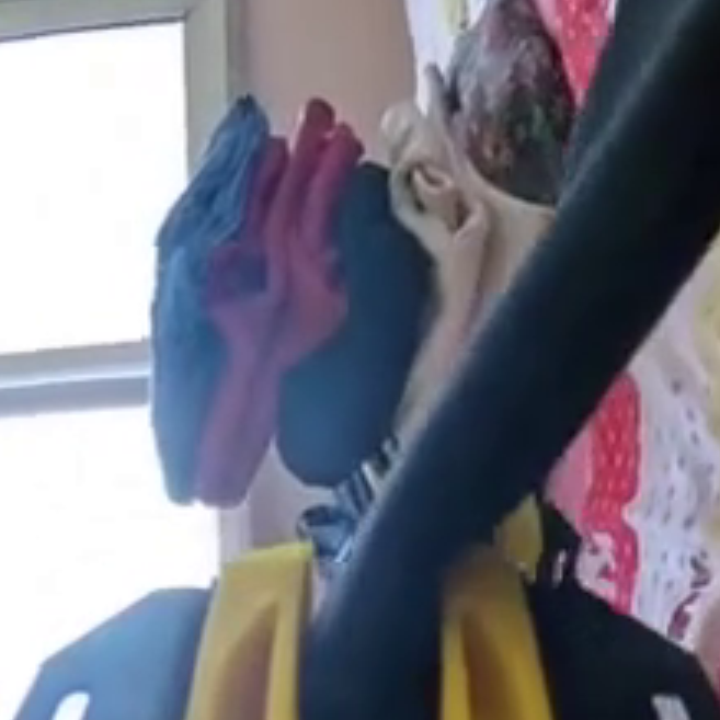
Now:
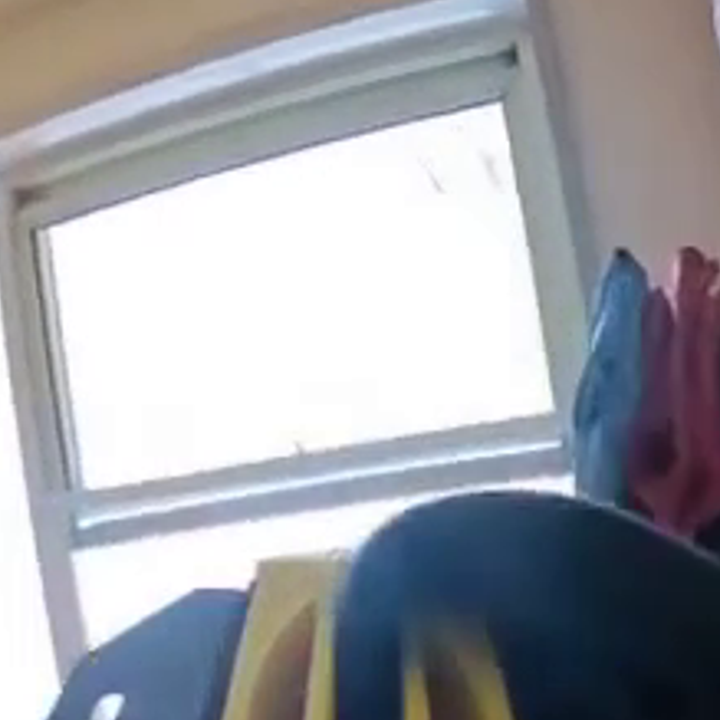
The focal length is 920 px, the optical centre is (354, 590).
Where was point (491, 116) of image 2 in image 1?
[170, 36]
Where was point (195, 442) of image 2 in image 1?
out of view
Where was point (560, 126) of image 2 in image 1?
[237, 52]
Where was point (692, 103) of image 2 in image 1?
[371, 38]
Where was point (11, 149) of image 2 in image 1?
out of view
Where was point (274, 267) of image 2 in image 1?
out of view
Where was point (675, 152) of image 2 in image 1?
[346, 83]
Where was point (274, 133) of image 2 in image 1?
out of view
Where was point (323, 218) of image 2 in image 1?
out of view
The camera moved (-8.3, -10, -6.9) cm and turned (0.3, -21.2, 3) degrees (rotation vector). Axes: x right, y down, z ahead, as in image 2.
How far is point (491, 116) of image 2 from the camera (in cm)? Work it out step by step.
Same point in image 1: (170, 36)
Lens distortion: too large to triangulate
Depth ≈ 154.6 cm
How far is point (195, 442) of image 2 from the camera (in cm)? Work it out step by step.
Same point in image 1: out of view, so can't triangulate
Depth ≈ 182.7 cm
